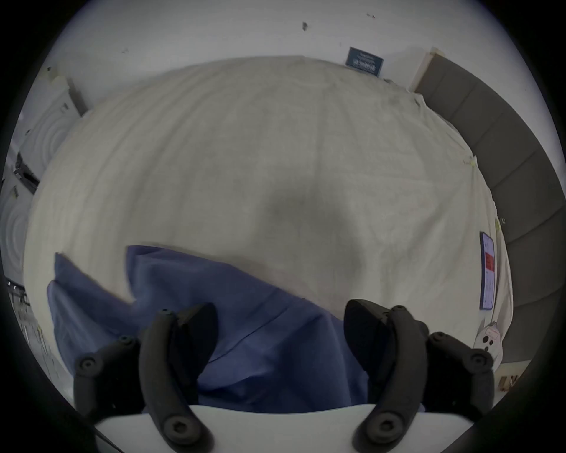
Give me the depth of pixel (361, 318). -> about 0.087 m
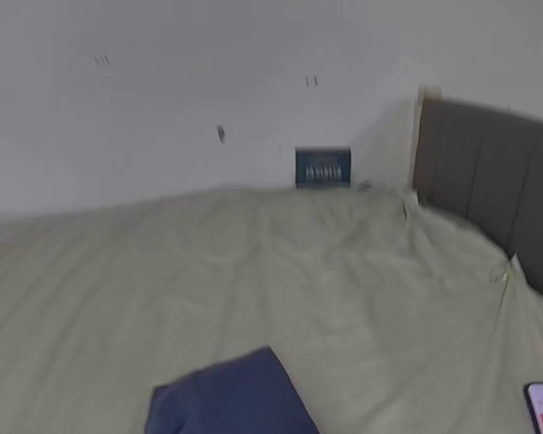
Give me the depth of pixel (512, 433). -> about 0.245 m
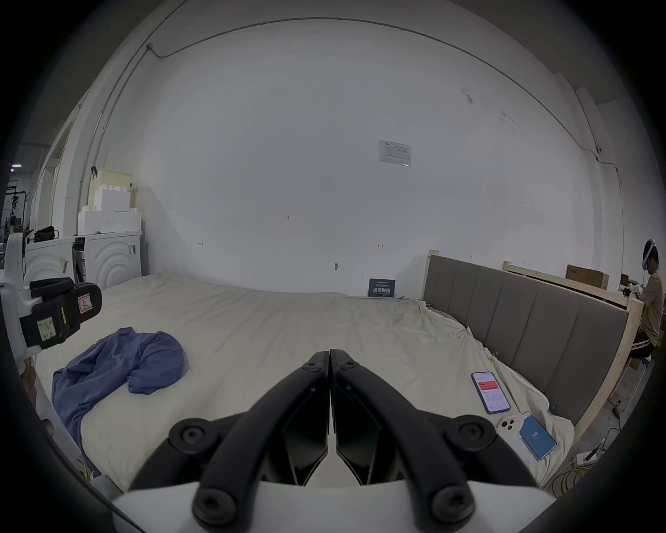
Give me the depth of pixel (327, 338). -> about 0.665 m
